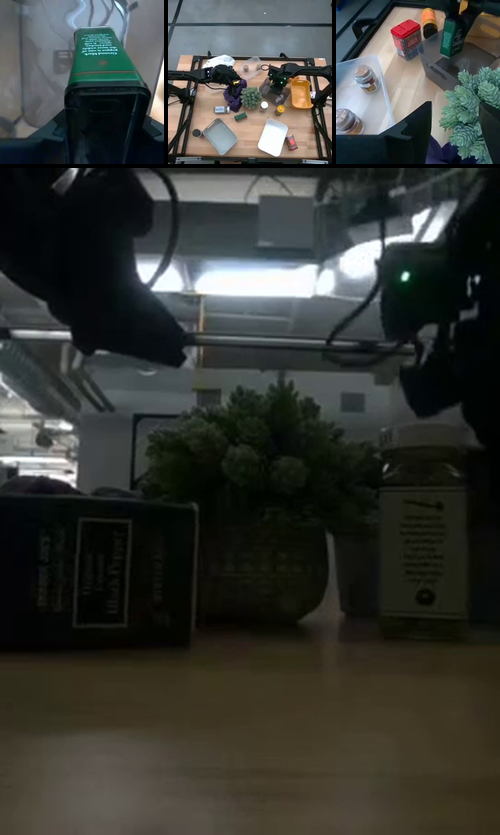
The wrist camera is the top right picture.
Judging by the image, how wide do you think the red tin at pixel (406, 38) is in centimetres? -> 7.3
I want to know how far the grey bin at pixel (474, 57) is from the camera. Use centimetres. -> 40.7
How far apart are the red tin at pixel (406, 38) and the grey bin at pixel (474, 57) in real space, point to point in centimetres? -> 18.6
